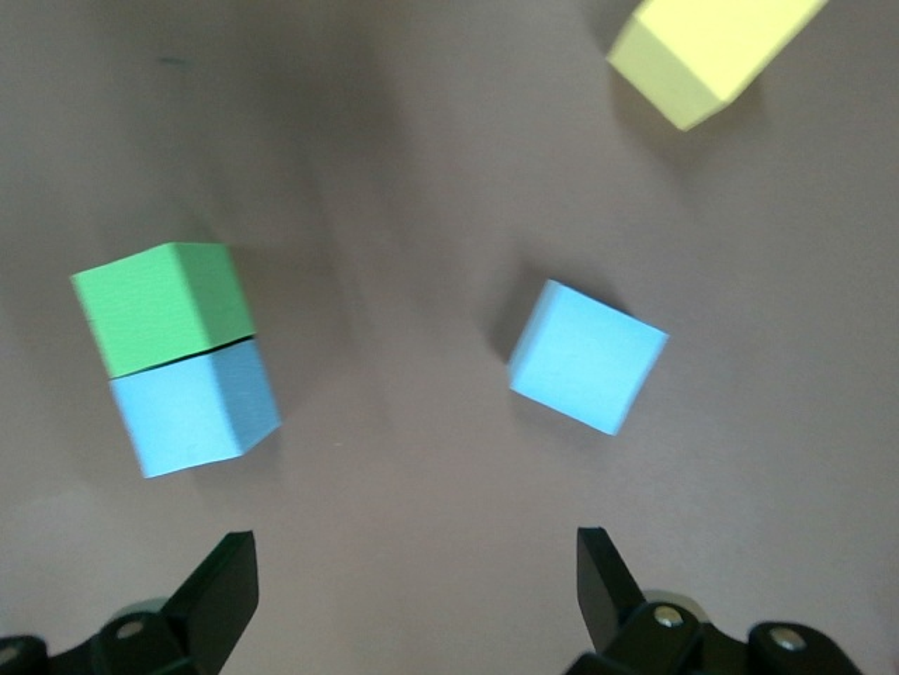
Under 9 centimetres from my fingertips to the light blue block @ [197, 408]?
No
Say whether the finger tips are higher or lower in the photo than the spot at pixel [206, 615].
Higher
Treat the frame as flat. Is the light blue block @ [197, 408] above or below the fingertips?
Above
